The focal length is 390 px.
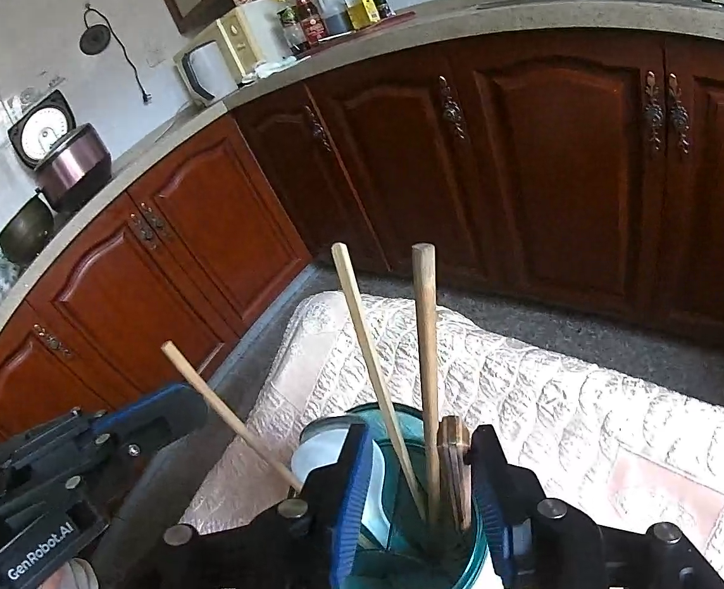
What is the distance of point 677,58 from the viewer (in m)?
0.369

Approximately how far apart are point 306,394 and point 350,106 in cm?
74.1

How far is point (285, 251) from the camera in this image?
4.788 feet

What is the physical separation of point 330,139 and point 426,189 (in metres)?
0.301

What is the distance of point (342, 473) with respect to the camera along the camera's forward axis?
0.098m

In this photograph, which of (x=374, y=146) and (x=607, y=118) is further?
(x=374, y=146)

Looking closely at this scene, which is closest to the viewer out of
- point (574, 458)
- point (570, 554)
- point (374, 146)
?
point (570, 554)

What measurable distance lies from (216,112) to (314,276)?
75.6cm

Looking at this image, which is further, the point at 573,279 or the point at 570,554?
the point at 573,279

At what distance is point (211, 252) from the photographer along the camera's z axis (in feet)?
3.986

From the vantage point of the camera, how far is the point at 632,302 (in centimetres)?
76.9

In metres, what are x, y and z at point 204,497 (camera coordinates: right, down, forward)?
(-0.189, 0.223, 0.376)

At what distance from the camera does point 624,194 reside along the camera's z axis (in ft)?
1.999

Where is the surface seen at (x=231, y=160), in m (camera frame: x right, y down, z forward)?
(-0.441, -0.448, 1.199)

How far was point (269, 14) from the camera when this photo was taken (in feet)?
3.637

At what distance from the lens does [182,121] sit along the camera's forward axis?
121.0 centimetres

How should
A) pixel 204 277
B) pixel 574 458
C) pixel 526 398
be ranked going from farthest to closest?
pixel 204 277, pixel 526 398, pixel 574 458

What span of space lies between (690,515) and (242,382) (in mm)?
1332

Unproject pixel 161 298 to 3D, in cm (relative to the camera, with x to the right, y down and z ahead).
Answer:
(-63.2, -0.1, 110.5)

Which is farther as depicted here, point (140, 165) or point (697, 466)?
point (140, 165)

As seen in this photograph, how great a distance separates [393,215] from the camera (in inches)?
42.95

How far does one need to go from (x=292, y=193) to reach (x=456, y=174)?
2.096 feet

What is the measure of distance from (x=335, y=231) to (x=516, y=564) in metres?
1.293
